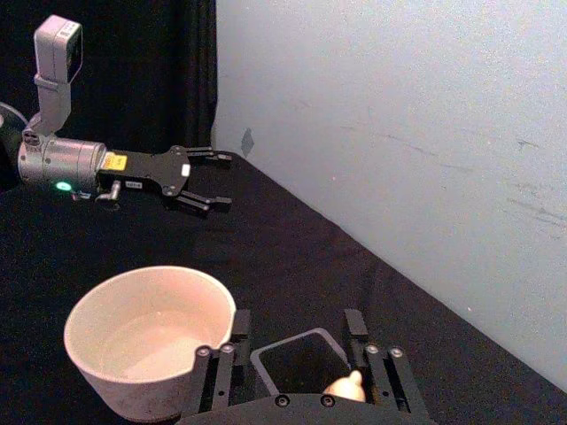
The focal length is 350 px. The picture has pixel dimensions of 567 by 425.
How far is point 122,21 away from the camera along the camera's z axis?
84.9 centimetres

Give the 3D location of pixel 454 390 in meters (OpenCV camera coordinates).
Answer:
(0.167, 0.172, 0.333)

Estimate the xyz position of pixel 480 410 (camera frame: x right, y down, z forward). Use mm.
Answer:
(183, 182, 317)

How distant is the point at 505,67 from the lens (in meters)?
0.356

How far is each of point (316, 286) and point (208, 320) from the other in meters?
0.169

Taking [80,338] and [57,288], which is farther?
[57,288]

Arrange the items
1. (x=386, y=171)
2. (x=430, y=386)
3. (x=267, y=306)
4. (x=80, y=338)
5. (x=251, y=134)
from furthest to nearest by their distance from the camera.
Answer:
(x=251, y=134)
(x=386, y=171)
(x=267, y=306)
(x=430, y=386)
(x=80, y=338)

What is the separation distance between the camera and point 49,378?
0.297m

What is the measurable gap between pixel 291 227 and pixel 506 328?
326 millimetres

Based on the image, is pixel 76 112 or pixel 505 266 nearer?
pixel 505 266

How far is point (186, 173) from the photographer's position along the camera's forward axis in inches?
15.91

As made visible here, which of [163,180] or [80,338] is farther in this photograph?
[163,180]

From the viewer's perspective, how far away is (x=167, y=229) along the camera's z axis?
0.539 metres

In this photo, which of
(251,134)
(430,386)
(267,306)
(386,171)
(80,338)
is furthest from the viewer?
(251,134)

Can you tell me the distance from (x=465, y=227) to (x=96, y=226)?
51.0 cm

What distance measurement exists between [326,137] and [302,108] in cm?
8.8

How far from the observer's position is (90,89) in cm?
87.7

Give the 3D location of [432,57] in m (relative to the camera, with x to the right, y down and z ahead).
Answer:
(0.184, -0.190, 0.422)

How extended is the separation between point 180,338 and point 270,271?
166 millimetres

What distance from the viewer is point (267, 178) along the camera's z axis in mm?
783

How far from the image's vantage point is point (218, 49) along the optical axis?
0.926 m

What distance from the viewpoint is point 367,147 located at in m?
0.535

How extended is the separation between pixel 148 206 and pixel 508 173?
523 mm
